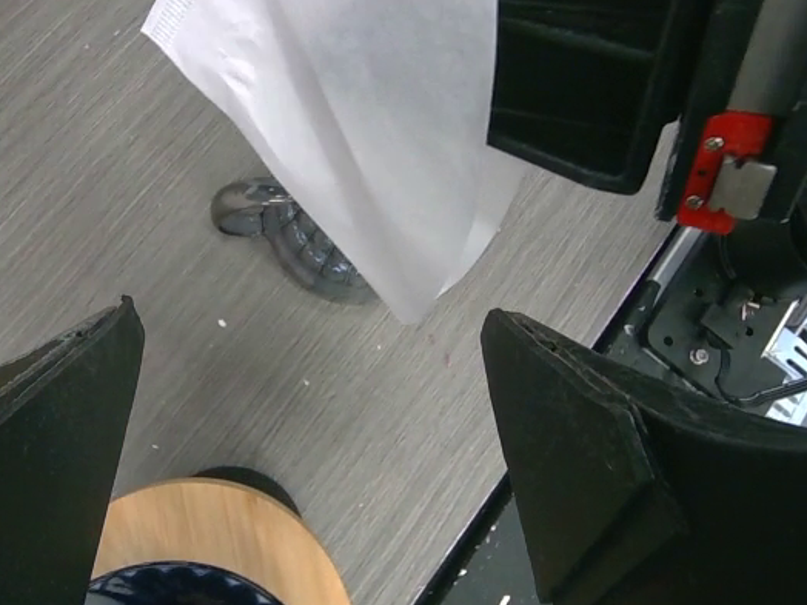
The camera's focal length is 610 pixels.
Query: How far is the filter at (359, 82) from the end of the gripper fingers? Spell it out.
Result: fifty-nine millimetres
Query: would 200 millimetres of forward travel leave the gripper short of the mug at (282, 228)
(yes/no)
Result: no
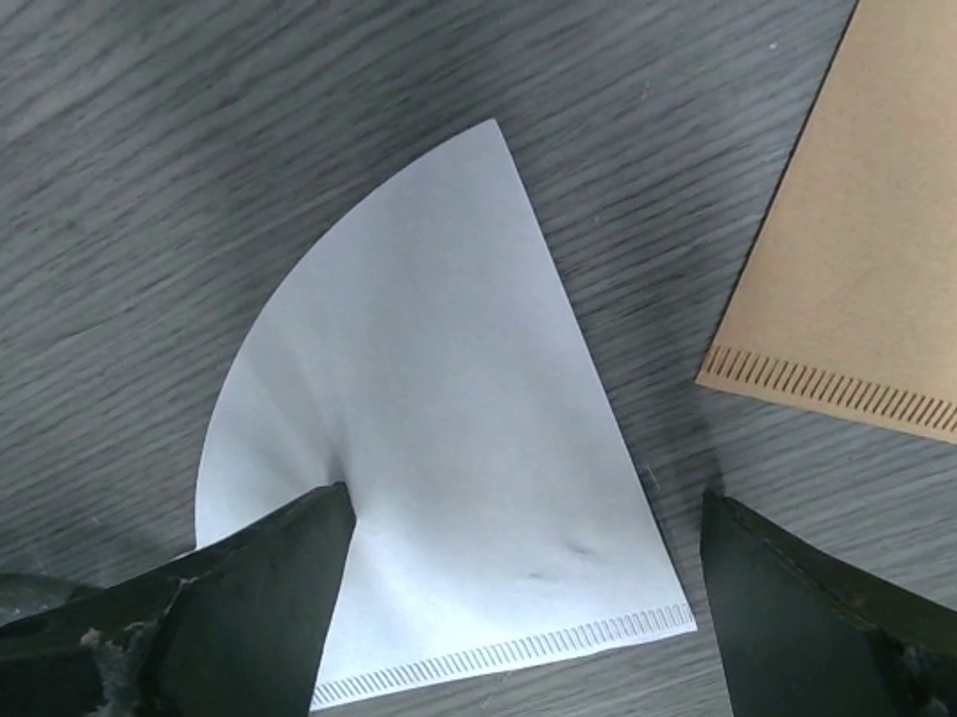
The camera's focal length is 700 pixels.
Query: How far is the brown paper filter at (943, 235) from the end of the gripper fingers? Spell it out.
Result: ninety-five millimetres
